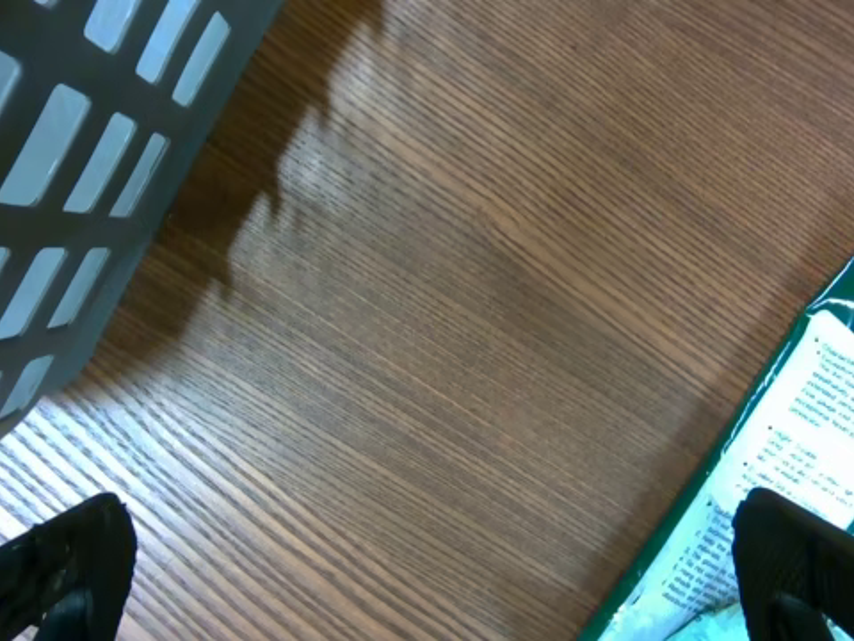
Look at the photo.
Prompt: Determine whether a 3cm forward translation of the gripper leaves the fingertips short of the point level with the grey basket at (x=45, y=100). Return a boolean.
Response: True

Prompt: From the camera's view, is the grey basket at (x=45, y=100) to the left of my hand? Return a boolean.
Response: True

